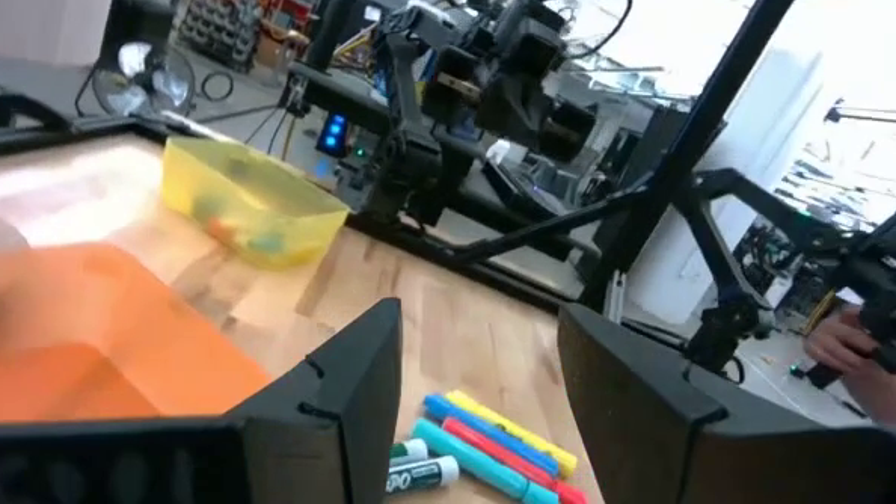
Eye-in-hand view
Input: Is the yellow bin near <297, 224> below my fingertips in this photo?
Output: no
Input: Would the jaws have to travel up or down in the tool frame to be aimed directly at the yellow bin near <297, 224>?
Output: down
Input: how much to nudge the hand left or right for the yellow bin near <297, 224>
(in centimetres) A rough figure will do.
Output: left: 16 centimetres
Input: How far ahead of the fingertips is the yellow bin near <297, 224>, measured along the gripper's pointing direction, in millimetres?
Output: 372 millimetres
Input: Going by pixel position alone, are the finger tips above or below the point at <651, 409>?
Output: above
